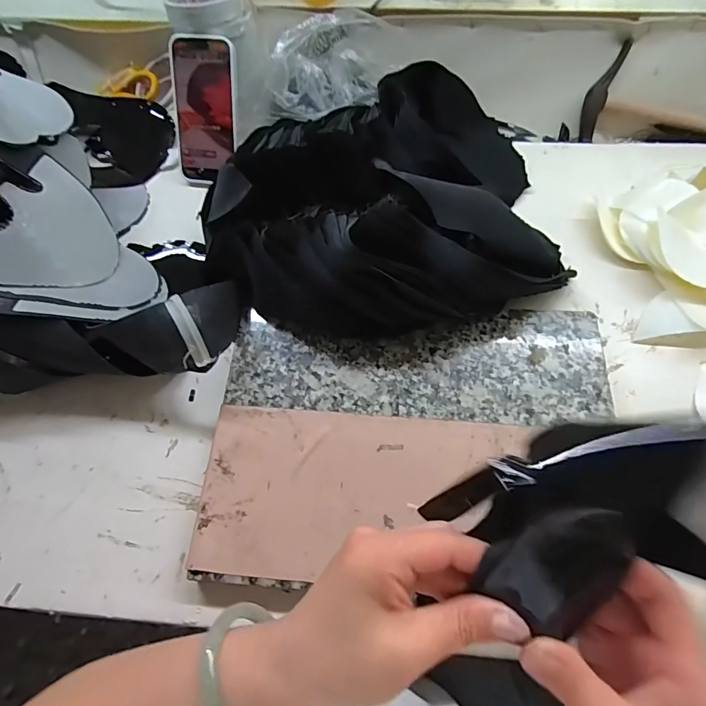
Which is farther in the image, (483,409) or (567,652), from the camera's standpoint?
(483,409)

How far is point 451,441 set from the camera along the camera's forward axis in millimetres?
398

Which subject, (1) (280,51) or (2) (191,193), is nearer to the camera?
(1) (280,51)

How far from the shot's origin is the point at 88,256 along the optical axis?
1.487 feet

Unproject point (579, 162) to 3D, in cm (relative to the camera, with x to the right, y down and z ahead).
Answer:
(30.5, -25.7, 58.5)

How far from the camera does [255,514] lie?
384mm

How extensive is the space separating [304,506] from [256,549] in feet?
0.175

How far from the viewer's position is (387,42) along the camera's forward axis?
599mm

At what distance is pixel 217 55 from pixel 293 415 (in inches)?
17.59

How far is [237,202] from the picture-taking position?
1.447 ft

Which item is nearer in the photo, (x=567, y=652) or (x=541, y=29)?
(x=567, y=652)

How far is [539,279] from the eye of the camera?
43.4 centimetres

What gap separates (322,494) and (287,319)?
0.596 ft

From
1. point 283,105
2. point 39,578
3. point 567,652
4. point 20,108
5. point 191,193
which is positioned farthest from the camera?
point 191,193

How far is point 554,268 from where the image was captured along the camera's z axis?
0.465 meters

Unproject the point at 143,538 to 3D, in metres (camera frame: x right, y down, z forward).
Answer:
(-0.197, 0.175, 0.407)

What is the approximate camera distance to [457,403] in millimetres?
421

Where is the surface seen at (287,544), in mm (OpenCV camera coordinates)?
(-56, 164, 371)

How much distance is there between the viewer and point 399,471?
1.295 feet

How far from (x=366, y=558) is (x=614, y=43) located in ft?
2.369

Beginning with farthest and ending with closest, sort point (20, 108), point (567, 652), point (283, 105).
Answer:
point (283, 105)
point (20, 108)
point (567, 652)

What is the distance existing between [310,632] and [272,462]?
0.202 metres

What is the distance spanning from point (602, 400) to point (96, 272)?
52.7 centimetres
